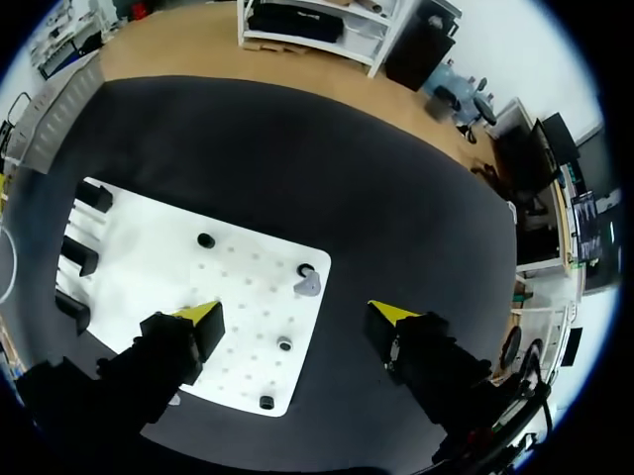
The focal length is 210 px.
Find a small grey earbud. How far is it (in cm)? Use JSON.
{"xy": [308, 285], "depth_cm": 13.0}
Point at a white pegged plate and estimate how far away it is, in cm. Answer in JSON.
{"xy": [150, 257], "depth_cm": 14.3}
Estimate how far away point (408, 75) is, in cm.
127.1
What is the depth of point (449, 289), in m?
0.190
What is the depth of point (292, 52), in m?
1.249
